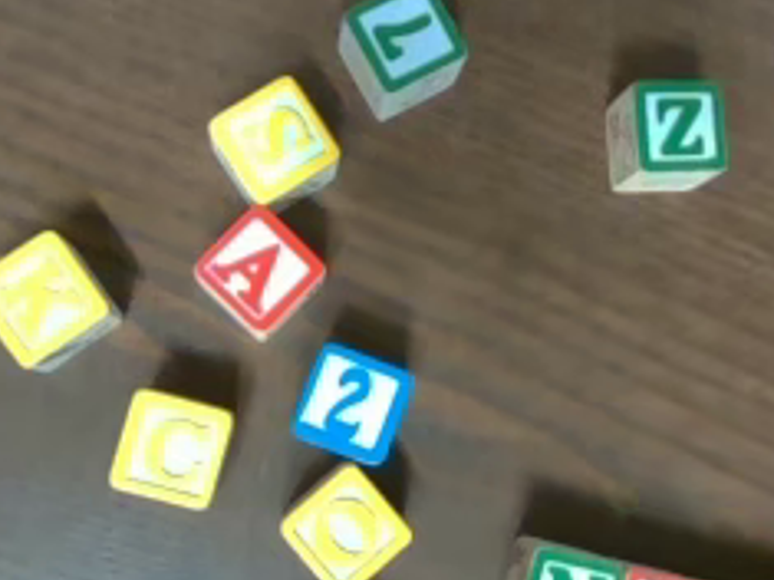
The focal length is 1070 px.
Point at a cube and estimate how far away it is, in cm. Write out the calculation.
Location: (255, 268)
Endpoints: (223, 234), (297, 309)
Size in pixels = √((297 - 223)² + (309 - 234)²) = 105 px
Real size ≈ 3.1 cm
Distance from the camera = focal length × real size / size in pixels = 1070 × 3.1 / 105 = 31.6 cm
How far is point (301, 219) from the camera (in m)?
0.353
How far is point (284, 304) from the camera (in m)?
0.321
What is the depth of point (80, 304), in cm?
31.3
